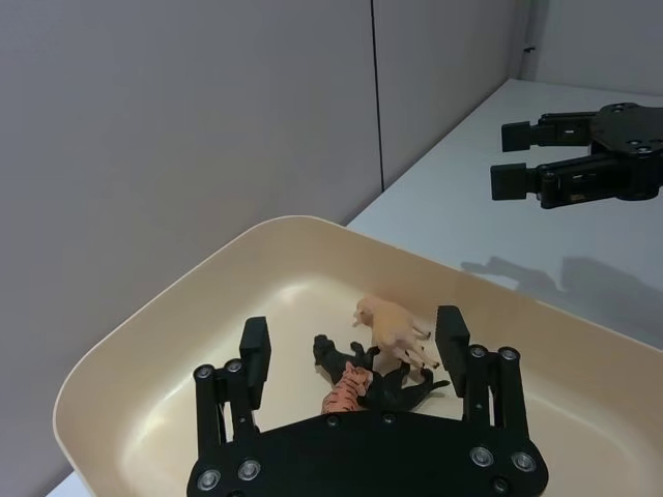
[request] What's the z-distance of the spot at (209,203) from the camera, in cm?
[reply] 32.6 centimetres
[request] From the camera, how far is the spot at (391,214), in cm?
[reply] 50.8 centimetres
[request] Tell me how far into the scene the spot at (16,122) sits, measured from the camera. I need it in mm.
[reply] 206 millimetres
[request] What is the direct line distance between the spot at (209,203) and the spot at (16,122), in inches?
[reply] 5.5 inches
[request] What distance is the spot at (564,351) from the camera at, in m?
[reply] 0.285 metres
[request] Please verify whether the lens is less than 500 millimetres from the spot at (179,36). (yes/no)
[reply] yes
